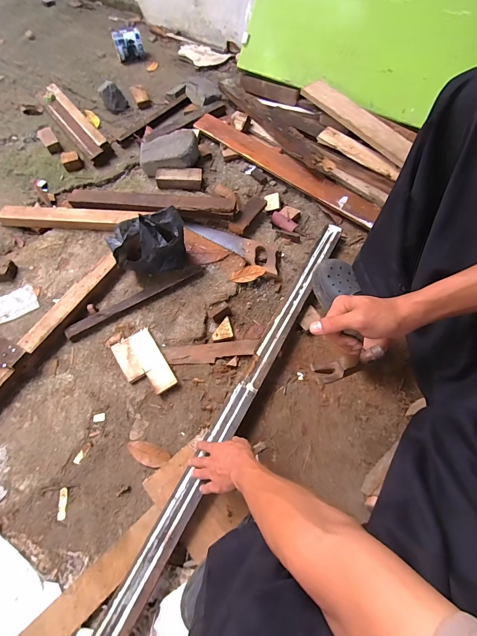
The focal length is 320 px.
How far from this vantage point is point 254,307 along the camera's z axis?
0.901 meters

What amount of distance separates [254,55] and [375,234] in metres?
1.080

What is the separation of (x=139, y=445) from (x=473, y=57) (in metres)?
1.572

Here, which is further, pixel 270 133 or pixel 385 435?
pixel 270 133

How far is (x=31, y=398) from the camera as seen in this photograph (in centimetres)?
77.1

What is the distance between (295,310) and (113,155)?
36.48 inches

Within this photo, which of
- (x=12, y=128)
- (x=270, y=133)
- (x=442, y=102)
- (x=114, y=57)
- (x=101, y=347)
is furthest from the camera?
(x=114, y=57)

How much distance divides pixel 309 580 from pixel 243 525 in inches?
11.85

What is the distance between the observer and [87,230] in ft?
3.306

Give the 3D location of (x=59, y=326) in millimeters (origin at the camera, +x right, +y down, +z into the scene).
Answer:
(-458, 21, 815)

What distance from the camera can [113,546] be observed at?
2.093ft

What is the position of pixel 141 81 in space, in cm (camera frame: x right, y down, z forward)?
(-43.9, -107.6, 140.5)

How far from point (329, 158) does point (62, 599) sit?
4.195 ft

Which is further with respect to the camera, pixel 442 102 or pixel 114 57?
pixel 114 57

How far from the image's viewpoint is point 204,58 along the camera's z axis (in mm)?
1442

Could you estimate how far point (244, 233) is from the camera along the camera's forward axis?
99.9 centimetres

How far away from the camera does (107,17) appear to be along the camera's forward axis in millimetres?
1638

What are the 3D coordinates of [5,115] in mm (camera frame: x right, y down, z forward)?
(-965, -841, 1292)

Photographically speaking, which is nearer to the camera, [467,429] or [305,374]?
[467,429]

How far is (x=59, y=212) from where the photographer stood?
99.5 centimetres

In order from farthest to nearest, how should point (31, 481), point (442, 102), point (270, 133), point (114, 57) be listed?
point (114, 57)
point (270, 133)
point (31, 481)
point (442, 102)

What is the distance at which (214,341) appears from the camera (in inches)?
33.07

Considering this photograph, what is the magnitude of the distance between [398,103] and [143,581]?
5.157 feet
